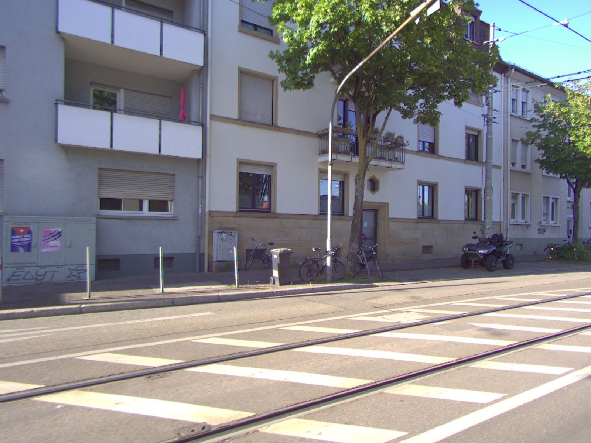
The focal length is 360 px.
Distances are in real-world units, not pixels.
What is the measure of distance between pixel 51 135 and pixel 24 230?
8.41 feet

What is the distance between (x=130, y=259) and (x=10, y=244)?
292cm

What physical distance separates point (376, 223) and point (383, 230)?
18.0 inches

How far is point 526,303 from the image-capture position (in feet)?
25.0

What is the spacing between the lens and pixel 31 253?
29.1 ft

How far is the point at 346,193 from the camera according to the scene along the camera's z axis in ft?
49.7

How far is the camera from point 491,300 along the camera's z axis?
7.88 metres

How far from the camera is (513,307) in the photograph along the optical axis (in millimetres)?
7115

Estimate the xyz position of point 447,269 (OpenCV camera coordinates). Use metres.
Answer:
(5.74, 1.76, 14.02)

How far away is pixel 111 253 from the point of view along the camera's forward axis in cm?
1032

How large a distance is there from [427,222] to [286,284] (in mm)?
11026

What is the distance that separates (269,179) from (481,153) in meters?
13.4

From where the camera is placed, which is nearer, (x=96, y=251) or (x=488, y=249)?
(x=96, y=251)

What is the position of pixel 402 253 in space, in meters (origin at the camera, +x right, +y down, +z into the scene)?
(4.95, 1.44, 17.05)

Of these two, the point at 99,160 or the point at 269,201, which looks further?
the point at 269,201

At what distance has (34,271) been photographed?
349 inches

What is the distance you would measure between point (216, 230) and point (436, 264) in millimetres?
9356

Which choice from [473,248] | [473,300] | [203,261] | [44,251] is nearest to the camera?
[473,300]

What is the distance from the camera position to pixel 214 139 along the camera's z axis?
1207 centimetres

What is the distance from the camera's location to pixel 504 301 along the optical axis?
25.4 feet

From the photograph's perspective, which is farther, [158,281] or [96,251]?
[96,251]

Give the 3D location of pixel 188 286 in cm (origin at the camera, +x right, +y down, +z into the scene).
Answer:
(-256, 150, 859)

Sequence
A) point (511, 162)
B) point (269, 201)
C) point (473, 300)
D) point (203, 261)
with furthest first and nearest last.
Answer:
point (511, 162)
point (269, 201)
point (203, 261)
point (473, 300)
